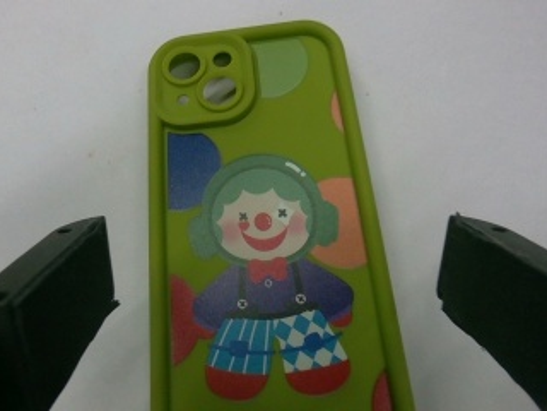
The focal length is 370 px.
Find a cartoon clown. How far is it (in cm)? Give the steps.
Position in the image: (269, 309)
Opposite edges: (270, 156), (270, 367)
Apparent size = 367 - 156 = 211 px
Actual size ≈ 7.3 cm
Distance from the camera = focal length * actual size / apparent size = 370 * 7.3 / 211 = 12.8 cm
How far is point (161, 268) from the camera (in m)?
0.133
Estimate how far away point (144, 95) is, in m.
0.159
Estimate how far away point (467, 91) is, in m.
0.149
